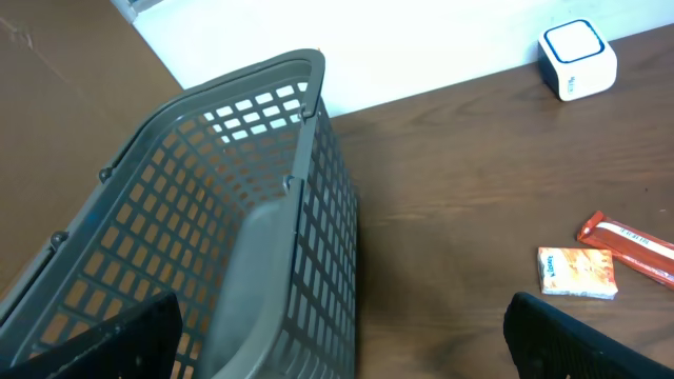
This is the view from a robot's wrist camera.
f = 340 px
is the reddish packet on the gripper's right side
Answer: yes
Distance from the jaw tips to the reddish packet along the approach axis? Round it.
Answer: 24cm more.
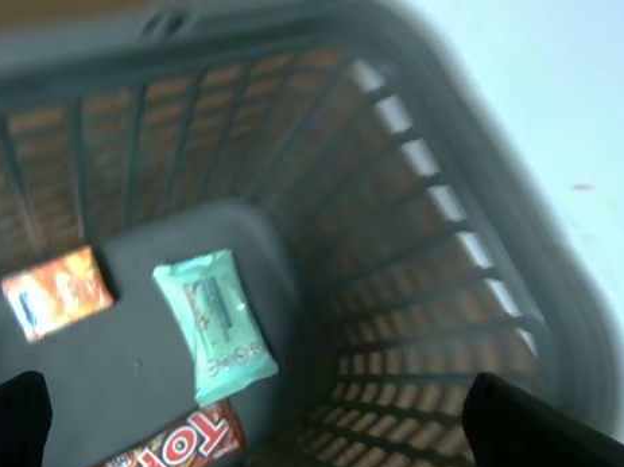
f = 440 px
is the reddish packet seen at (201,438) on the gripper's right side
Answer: no
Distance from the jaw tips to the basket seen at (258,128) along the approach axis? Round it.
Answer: 29cm more.
